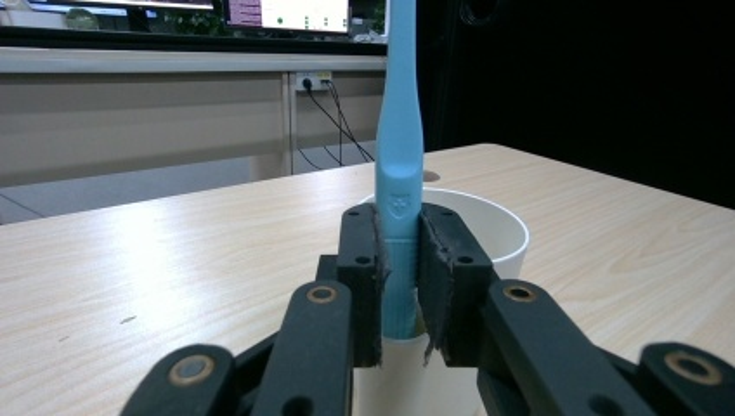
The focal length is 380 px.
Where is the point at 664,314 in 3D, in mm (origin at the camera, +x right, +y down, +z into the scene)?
(215, 77, 269)

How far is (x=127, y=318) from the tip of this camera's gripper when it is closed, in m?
0.211

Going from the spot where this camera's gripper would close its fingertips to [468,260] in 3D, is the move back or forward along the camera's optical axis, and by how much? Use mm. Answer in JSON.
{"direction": "back", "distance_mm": 35}

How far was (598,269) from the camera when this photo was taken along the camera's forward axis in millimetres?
320

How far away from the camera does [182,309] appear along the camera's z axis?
24.5 cm

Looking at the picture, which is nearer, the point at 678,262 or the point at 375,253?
the point at 375,253

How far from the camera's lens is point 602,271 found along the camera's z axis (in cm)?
31.7

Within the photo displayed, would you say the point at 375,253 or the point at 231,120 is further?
the point at 231,120

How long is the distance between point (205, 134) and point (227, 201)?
1185mm

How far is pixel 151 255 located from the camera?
0.986 feet

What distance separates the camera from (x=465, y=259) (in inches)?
3.08

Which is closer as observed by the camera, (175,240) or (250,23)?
(175,240)

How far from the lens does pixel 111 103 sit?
1232mm

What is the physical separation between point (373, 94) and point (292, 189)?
5.022 ft

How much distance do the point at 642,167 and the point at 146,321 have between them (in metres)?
1.089

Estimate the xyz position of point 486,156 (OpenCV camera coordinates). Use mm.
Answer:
(200, -87, 636)

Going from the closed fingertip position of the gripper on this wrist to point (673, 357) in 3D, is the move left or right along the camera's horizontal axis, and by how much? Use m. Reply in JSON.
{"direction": "right", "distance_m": 0.036}

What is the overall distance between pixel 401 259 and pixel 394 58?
0.050 meters

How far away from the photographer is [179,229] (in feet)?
1.124

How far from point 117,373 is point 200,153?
141.1 cm

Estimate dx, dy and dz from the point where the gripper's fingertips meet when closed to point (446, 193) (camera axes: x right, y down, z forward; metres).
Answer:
(0.031, -0.015, 0.082)

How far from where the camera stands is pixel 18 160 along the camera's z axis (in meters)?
1.151

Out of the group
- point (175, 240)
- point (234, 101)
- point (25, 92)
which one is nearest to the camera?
point (175, 240)

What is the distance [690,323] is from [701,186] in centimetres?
77.6

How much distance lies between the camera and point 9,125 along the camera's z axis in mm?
1107

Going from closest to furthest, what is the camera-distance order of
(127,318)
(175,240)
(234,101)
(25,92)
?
(127,318), (175,240), (25,92), (234,101)

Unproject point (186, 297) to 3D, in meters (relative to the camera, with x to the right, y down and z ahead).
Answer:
(-0.124, 0.061, 0.257)
